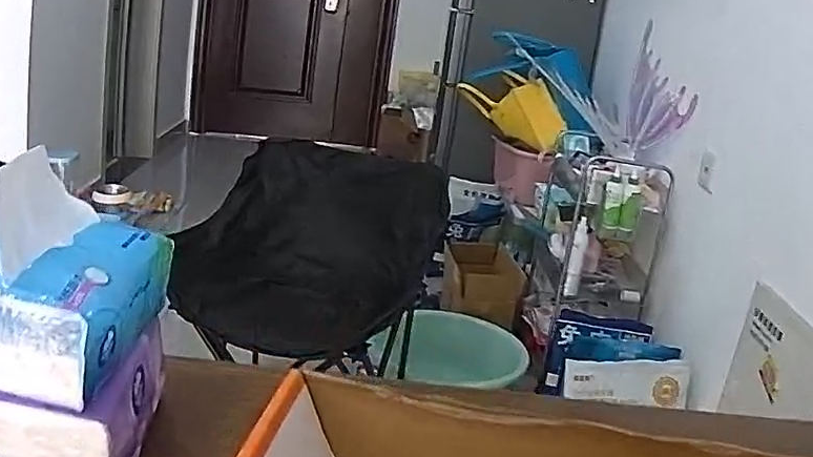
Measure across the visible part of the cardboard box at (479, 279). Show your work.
True size ~ 23.2 cm
Edges: (445, 269), (521, 293)
Apparent size = sqrt((521 - 445)**2 + (293 - 269)**2) = 80 px
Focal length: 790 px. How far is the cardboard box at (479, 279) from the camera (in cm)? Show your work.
Distance = focal length * true size / apparent size = 790 * 23.2 / 80 = 229.1 cm
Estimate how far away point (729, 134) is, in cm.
165.3
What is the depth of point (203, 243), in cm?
155.6
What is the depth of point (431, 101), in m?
3.977
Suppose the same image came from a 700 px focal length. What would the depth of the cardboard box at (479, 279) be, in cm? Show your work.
Distance = focal length * true size / apparent size = 700 * 23.2 / 80 = 203.0 cm
